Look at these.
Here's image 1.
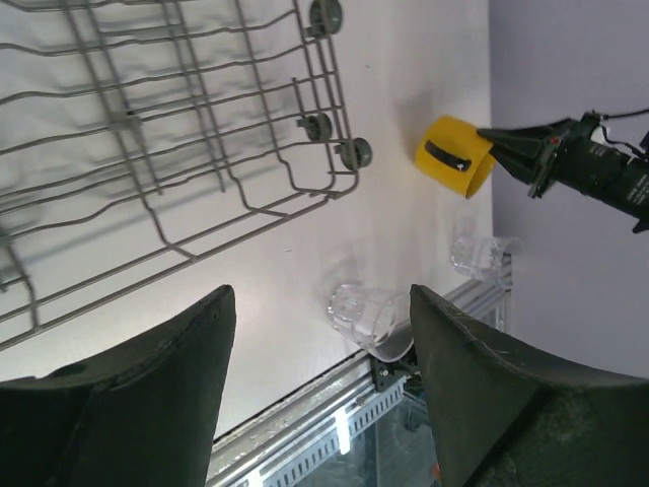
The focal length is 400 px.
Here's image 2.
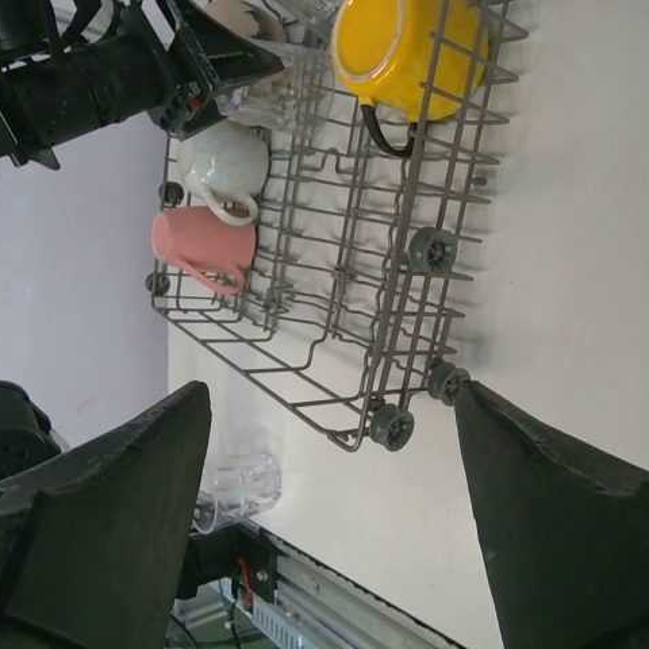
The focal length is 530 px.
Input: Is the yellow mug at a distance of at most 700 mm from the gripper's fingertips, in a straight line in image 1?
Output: yes
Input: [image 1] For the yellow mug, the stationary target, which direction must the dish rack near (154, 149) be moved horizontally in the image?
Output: right
